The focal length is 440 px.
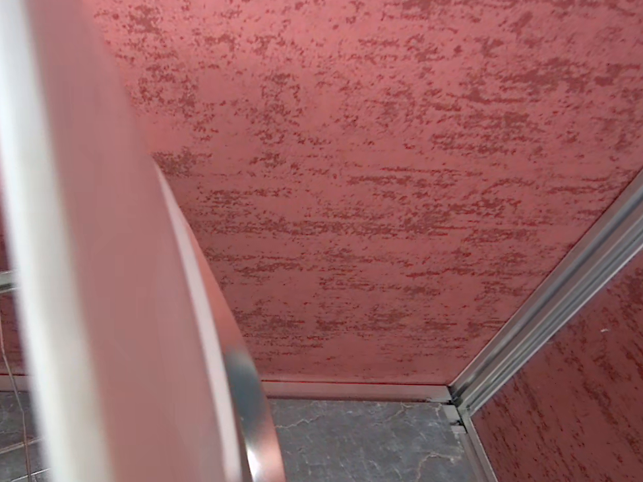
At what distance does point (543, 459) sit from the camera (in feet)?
1.984

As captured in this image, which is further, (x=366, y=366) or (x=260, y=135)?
(x=366, y=366)

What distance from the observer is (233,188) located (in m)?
0.393

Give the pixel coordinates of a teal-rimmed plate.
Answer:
(99,306)

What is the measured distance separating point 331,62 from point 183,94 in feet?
0.361

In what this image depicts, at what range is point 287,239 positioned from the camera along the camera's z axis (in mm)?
449

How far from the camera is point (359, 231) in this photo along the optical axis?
466 mm

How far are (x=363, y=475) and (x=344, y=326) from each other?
0.171 metres

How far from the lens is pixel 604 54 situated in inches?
16.10

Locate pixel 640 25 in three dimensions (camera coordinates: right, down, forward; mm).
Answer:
(219, -141, 402)

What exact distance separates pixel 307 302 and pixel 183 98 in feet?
0.887

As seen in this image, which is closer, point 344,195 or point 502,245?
point 344,195

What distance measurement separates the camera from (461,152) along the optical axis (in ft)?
1.427

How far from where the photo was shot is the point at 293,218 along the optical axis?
1.422 feet

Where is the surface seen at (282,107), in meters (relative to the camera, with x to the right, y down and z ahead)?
(-0.034, -0.095, 0.356)

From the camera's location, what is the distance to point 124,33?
0.290m

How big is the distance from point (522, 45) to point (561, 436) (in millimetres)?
422

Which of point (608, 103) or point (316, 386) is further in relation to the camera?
point (316, 386)
